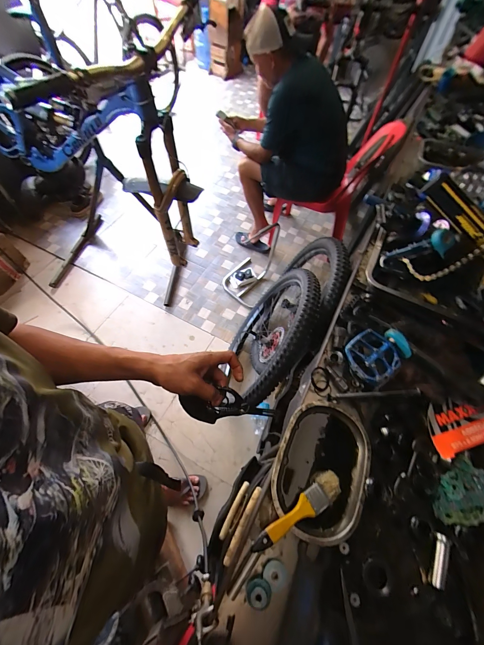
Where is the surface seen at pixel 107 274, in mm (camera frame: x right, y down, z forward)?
(-857, -310, 1743)

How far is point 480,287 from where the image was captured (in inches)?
16.86

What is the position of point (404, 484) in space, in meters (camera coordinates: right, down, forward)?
(0.284, 0.282, 0.484)

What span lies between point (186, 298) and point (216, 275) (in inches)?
9.69

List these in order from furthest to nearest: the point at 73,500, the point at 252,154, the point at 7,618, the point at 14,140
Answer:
the point at 252,154 → the point at 14,140 → the point at 73,500 → the point at 7,618

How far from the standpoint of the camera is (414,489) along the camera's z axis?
48.9 centimetres

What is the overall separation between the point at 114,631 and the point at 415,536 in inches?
35.80

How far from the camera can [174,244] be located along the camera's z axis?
116.6 centimetres

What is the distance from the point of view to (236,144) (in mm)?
1454

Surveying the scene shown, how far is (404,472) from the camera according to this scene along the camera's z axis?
49.1 cm

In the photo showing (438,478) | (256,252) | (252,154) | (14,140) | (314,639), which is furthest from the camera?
(256,252)

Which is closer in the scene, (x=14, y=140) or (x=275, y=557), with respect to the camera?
(x=275, y=557)

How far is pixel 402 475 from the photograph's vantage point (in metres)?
0.49

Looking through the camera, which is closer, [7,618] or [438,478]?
[7,618]

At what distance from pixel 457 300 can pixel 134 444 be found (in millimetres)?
755

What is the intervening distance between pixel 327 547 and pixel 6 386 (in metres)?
0.51

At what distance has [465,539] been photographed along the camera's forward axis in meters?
0.44

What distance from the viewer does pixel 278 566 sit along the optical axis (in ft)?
1.40

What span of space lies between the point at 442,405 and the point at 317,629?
42.9cm

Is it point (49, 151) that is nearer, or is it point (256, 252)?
point (49, 151)

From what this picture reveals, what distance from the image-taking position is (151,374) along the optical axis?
0.40m

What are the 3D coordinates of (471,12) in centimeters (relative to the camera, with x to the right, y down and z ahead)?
(142.5, -193.0, 170.6)

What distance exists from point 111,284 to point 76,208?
2.095 ft
